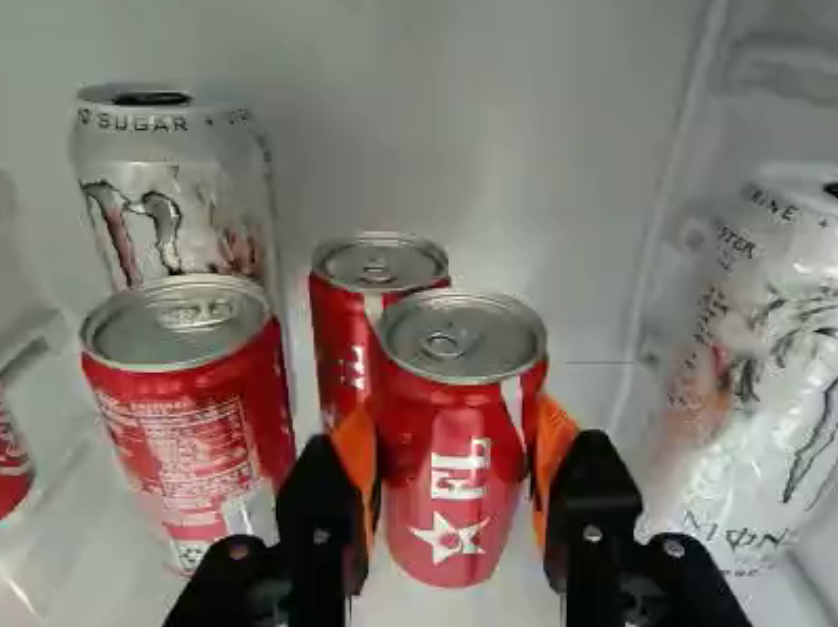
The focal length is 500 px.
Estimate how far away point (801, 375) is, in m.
0.137
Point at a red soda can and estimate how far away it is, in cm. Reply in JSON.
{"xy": [466, 360], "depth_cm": 13.4}
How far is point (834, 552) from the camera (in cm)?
19.4
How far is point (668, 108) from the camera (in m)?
0.269
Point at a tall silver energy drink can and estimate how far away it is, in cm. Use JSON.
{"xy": [832, 261], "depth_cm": 12.4}
